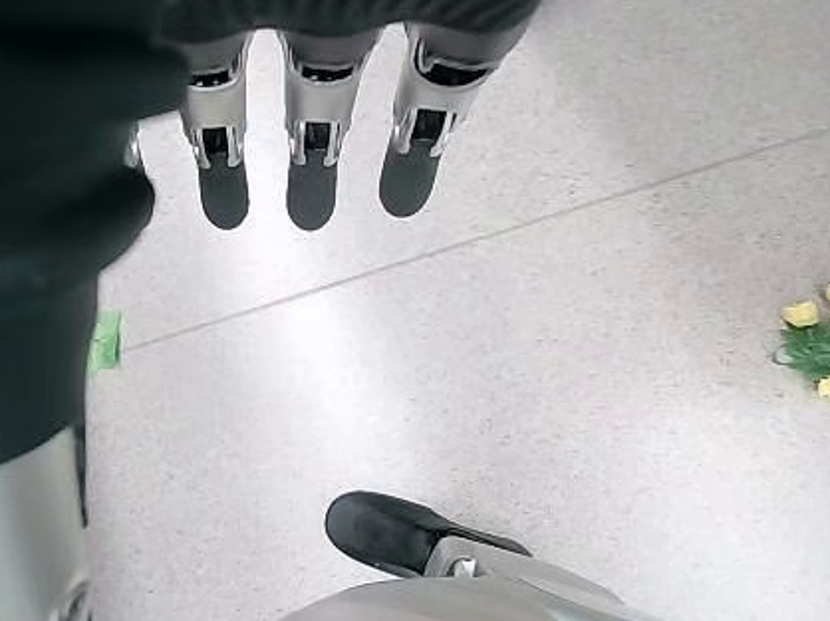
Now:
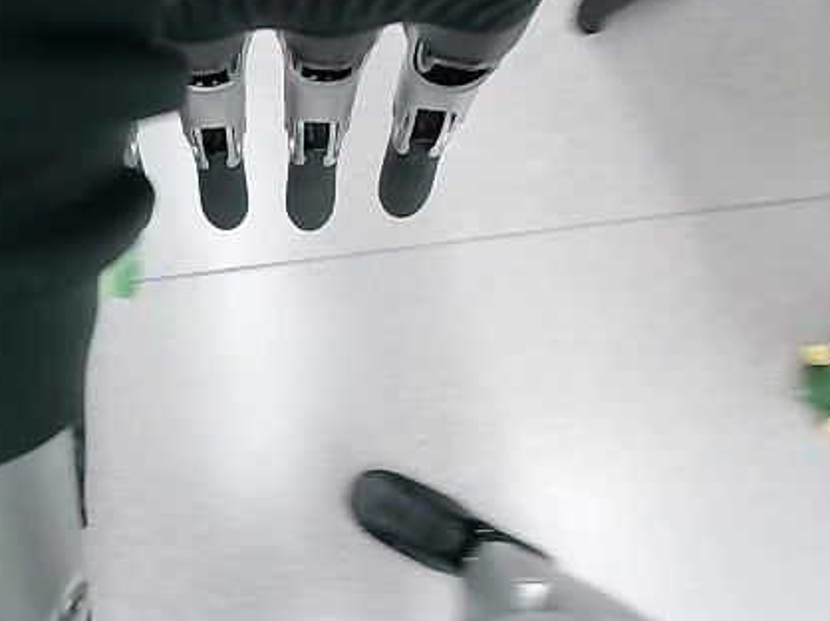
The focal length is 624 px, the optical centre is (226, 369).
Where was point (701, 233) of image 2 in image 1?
[658, 204]
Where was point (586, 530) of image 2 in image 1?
[571, 532]
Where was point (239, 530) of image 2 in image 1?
[232, 569]
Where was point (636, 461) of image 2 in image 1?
[615, 454]
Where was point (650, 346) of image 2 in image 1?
[616, 332]
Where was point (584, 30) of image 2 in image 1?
hidden
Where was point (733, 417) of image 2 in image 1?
[716, 395]
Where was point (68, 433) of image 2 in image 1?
on the gripper
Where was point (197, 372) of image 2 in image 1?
[175, 422]
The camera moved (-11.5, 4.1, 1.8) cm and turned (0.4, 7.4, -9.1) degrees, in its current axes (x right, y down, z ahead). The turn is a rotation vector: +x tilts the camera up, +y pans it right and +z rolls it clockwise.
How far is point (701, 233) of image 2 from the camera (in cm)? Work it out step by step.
In image 1: (658, 204)
Lens distortion: small
Corrected for the turn = (658, 204) rotated by (-0.4, -7.4, 9.1) degrees = (566, 280)
Disparity in x = 566 − 701 = -135 px
Pixels from centre = 566 − 226 = 340 px
Depth = (focal length × move right − pixels from centre × move ahead) / disparity = (624 × (-11.5) − 340 × 1.8) / (-135) = (-7176 − 612) / (-135) = -7788 / (-135) = 57.7 cm
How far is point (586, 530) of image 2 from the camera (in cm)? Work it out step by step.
In image 1: (571, 532)
Lens distortion: small
Corrected for the turn = (571, 532) rotated by (-0.4, -7.4, 9.1) degrees = (445, 571)
Disparity in x = 445 − 586 = -141 px
Pixels from centre = 445 − 226 = 219 px
Depth = (focal length × move right − pixels from centre × move ahead) / disparity = (624 × (-11.5) − 219 × 1.8) / (-141) = (-7176 − 394.2) / (-141) = -7570.2 / (-141) = 53.7 cm
